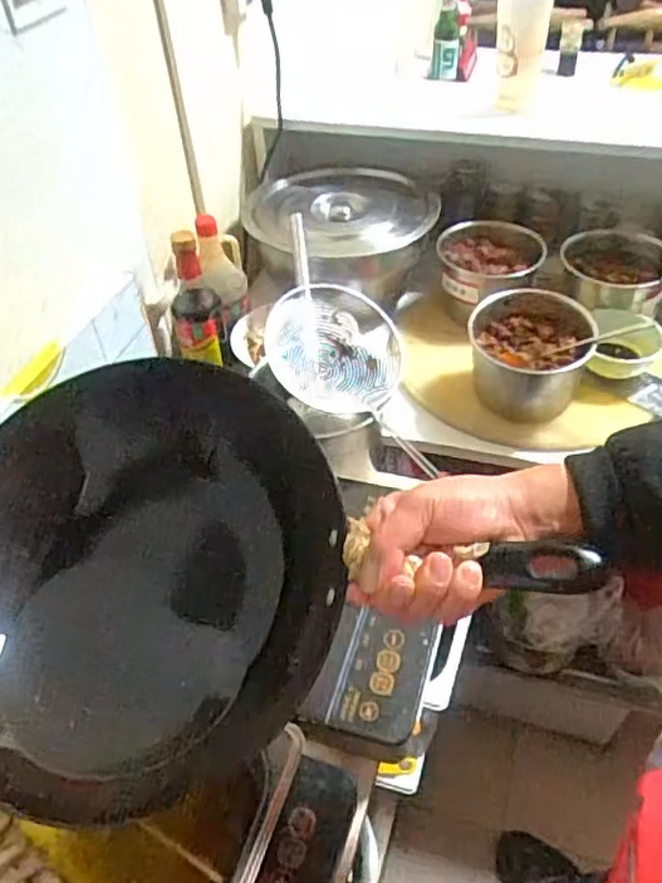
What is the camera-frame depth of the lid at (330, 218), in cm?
113.2
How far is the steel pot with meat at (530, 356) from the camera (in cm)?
96.1
